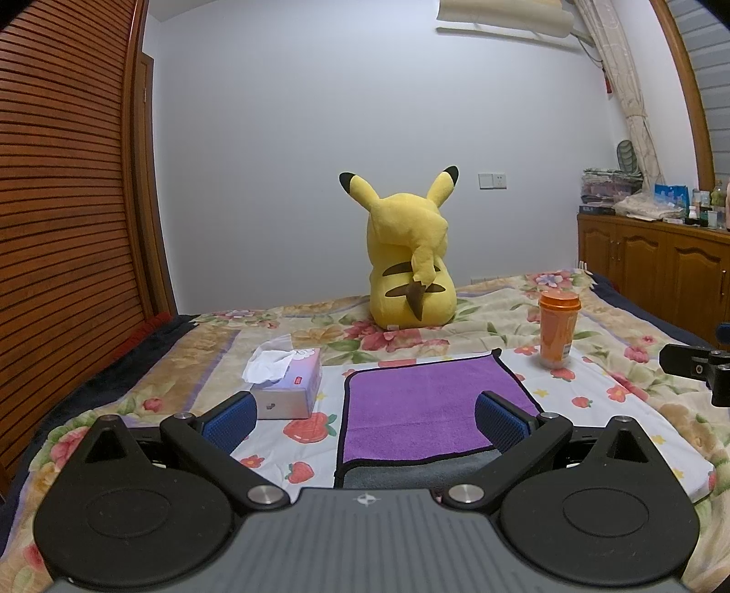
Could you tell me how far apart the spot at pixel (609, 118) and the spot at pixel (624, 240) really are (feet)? 3.3
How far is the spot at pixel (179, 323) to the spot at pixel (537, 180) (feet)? 6.6
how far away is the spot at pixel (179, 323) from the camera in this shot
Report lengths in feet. 3.2
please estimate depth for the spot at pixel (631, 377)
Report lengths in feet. 1.7
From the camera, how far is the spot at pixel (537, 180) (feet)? 5.8
